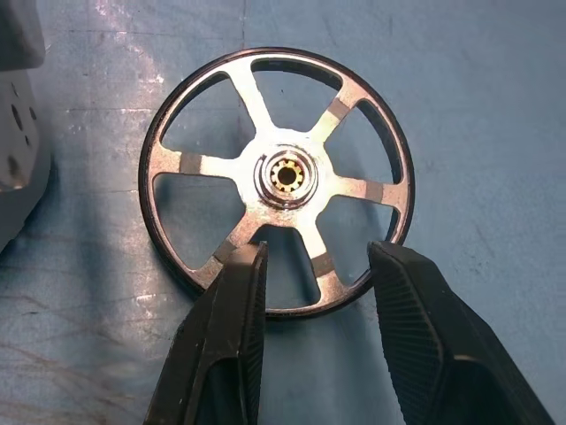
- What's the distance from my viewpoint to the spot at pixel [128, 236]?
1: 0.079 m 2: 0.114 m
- 2: 0.114 m
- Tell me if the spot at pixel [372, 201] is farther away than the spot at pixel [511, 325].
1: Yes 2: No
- 2: No
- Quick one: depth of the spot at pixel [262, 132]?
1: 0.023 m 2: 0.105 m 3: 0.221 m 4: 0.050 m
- 2: 0.105 m
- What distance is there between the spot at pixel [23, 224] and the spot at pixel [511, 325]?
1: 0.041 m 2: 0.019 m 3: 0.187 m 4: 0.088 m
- 3: 0.187 m
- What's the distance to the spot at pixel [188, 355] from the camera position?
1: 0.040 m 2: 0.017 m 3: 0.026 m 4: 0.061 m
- 4: 0.061 m
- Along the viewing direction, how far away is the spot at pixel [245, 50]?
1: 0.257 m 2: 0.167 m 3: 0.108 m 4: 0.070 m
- 3: 0.108 m
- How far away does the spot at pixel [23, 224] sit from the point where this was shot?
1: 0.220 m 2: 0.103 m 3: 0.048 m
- 2: 0.103 m
